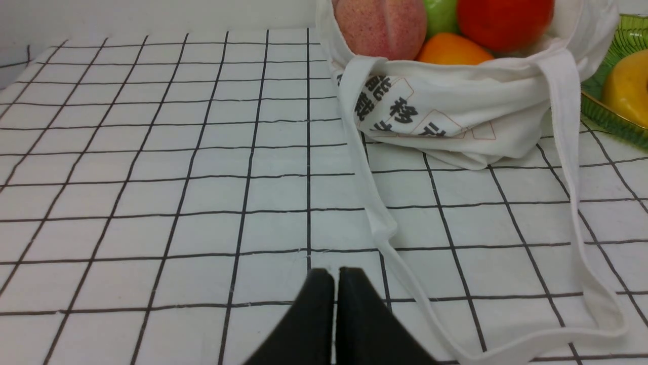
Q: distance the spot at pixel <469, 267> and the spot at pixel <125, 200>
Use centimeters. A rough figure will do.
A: About 25 centimeters.
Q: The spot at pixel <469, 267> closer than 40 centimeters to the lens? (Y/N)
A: Y.
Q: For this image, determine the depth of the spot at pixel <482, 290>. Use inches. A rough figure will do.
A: About 11 inches.
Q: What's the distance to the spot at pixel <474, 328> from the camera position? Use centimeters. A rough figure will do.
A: About 26 centimeters.
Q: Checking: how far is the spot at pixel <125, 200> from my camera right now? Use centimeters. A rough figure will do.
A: About 34 centimeters.
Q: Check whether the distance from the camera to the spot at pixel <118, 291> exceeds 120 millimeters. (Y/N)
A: Y.
